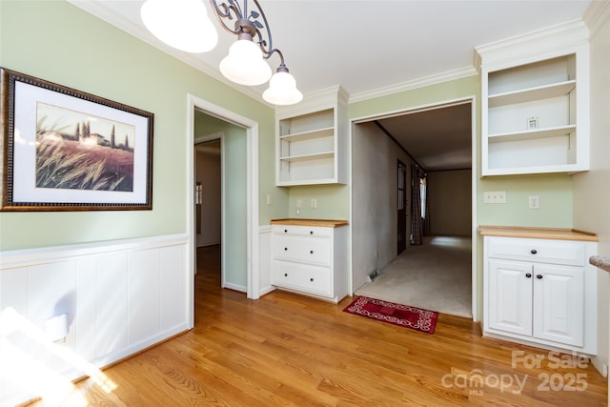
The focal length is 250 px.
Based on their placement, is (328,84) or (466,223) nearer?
(328,84)

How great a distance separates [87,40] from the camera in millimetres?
1592

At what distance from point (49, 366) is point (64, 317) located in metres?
0.28

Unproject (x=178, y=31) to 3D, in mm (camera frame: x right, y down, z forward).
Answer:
(-438, -596, 867)

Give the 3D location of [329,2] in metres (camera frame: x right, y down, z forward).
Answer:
(0.16, -1.30, 1.61)

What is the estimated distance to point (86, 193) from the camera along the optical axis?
62.1 inches

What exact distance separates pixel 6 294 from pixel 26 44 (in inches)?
52.5

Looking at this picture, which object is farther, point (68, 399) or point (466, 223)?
point (466, 223)

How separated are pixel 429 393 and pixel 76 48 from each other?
117 inches

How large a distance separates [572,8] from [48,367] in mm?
3925

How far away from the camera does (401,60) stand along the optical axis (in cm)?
226

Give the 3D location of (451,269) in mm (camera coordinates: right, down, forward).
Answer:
(2403, 1080, 4102)

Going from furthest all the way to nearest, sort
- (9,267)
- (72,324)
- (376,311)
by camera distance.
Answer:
(376,311) → (72,324) → (9,267)

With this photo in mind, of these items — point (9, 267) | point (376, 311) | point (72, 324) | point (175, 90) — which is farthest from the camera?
point (376, 311)

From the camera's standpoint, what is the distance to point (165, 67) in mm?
2025

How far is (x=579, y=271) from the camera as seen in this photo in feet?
5.56

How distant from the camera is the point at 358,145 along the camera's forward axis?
326cm

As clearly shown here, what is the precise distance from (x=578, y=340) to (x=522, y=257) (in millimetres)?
596

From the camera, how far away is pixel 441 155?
6648mm

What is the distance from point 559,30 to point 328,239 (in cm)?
245

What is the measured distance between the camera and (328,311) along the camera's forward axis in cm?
257

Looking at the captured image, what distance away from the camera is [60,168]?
1.47 meters

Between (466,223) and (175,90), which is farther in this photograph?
(466,223)
